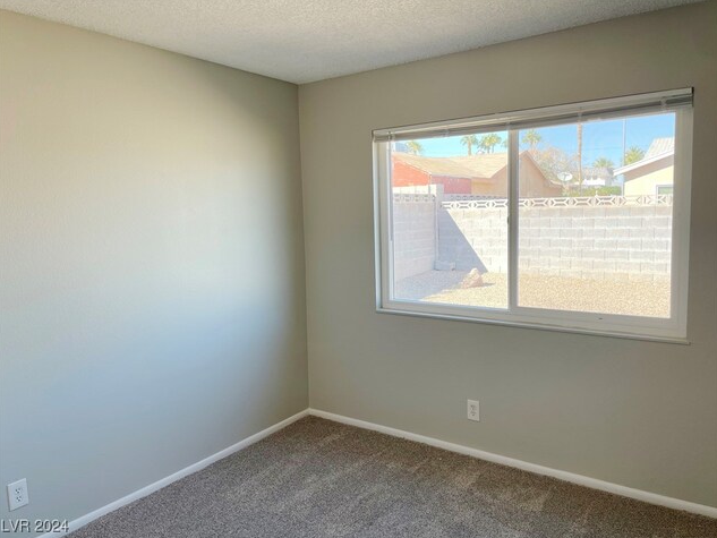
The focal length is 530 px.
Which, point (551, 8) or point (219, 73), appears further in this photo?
point (219, 73)

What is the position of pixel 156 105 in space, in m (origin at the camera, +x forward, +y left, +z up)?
(2.71, 1.04, 0.84)

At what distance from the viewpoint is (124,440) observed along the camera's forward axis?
2.64 m

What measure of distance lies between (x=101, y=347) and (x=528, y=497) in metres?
2.20

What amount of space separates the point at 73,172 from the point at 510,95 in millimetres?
2164

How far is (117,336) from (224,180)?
106 cm

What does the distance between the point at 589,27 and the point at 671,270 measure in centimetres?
121

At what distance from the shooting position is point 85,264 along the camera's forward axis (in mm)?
2441

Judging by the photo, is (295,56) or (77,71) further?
(295,56)

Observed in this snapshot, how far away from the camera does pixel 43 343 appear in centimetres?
231

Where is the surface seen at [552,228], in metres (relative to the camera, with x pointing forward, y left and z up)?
(2.77, -1.02, 0.21)

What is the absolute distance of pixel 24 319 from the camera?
2242mm

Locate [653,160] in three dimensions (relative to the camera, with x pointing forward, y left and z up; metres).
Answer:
(2.47, -1.38, 0.51)

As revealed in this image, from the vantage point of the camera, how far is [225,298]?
312cm

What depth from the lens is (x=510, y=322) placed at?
290 centimetres

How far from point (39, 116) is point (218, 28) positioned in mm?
865

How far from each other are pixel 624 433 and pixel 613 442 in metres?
0.08

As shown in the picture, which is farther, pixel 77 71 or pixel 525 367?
pixel 525 367

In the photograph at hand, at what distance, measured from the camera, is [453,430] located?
3.15 metres

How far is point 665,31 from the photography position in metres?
2.33

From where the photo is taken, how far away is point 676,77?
2.33 meters
